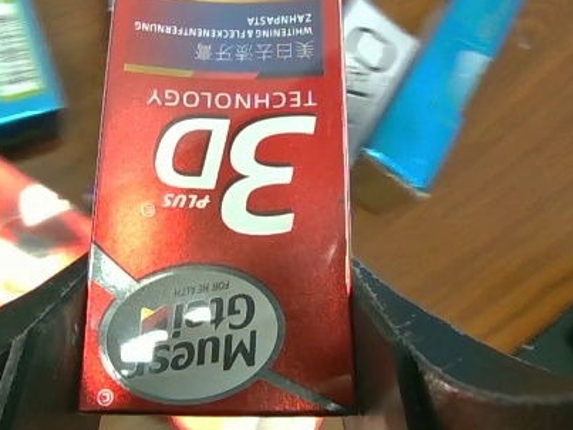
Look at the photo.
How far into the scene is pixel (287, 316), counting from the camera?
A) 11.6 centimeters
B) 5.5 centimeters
A
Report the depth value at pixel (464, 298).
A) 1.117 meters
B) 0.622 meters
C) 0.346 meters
C
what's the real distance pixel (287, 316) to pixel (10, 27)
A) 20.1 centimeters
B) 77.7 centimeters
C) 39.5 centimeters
A
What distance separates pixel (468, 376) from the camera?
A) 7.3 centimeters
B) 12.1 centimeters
A
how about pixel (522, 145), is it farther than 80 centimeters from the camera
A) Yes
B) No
B
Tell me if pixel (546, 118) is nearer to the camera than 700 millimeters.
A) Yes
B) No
A
